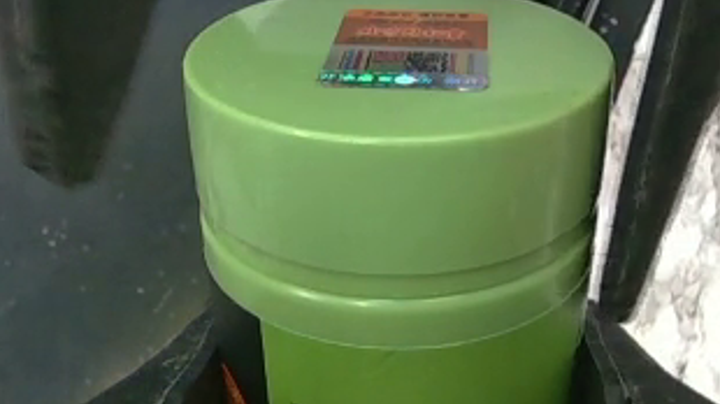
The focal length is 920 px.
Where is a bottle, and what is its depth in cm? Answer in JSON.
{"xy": [402, 140], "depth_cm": 8.6}
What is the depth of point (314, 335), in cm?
9.8
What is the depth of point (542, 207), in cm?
9.5
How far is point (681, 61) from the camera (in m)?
0.094
